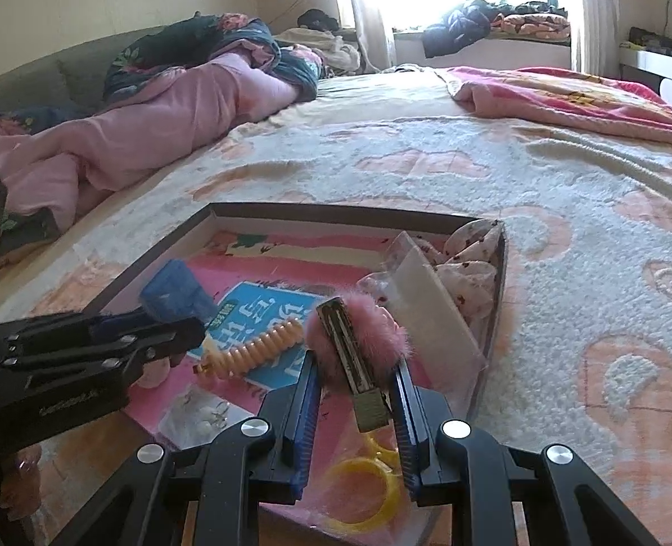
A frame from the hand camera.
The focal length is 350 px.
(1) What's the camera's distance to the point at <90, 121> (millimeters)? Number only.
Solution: 585
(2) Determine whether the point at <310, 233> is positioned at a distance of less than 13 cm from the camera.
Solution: Nope
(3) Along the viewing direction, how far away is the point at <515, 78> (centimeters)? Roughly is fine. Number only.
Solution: 85
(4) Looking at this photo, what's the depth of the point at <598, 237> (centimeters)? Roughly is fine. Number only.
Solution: 25
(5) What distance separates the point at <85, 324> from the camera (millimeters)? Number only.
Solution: 164
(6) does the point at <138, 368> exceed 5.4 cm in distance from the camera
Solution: Yep
